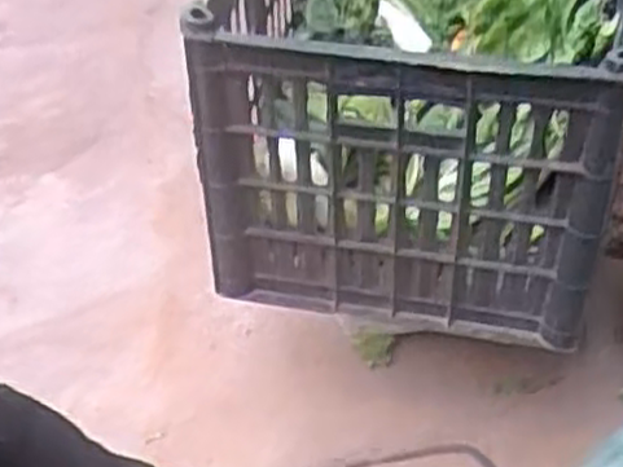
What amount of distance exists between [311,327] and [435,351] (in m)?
0.138

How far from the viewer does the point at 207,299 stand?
3.713ft

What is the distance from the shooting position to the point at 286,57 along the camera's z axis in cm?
71.4

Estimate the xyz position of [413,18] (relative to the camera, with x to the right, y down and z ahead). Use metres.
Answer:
(0.108, -0.228, 1.048)

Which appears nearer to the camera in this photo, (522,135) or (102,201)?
(522,135)

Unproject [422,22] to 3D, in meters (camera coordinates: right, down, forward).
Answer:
(0.120, -0.227, 1.062)

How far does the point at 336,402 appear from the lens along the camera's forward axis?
99.2cm

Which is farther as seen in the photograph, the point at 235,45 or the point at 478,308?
the point at 478,308

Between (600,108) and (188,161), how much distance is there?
720mm

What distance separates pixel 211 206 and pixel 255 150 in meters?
0.084

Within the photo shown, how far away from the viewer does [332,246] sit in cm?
85.1

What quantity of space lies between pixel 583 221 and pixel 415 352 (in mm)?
339

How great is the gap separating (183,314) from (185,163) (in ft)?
0.818

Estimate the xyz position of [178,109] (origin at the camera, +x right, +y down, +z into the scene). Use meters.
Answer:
(-0.186, -0.172, 1.352)

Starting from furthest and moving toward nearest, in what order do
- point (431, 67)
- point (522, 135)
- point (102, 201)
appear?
point (102, 201)
point (522, 135)
point (431, 67)

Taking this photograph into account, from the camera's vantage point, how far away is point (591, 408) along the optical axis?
38.39 inches

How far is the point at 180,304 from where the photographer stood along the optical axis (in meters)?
1.169

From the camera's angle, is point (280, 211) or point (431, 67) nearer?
point (431, 67)

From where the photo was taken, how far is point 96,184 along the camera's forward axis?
1346mm

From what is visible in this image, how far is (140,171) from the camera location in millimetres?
1331

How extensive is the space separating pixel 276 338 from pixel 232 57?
0.413 meters

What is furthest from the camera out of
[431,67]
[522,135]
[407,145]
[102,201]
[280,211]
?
[102,201]

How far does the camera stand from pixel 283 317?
1.067 meters
